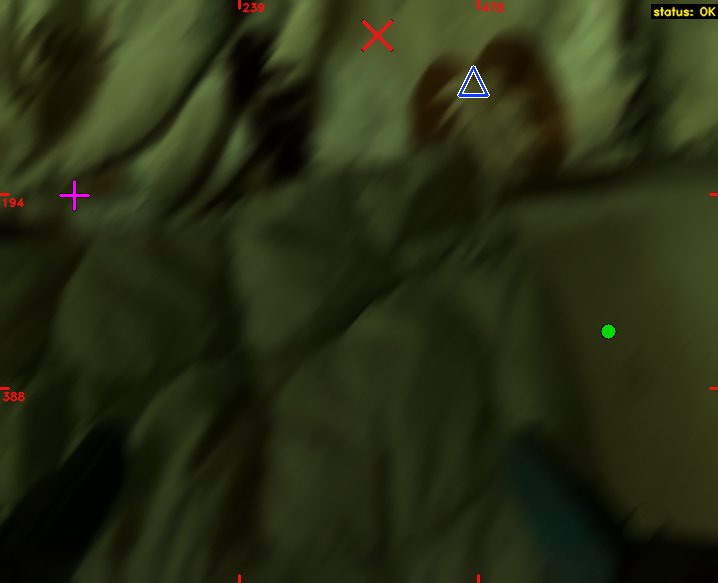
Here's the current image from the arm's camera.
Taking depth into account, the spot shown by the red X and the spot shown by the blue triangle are 6.3 centimeters apart.
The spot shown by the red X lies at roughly 23.8 centimeters from the camera.
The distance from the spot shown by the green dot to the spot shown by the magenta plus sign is 36.2 centimeters.
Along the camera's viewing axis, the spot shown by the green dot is 24.1 centimeters out.
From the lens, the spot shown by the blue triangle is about 24.2 centimeters away.
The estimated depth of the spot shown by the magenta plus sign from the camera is 26.5 centimeters.
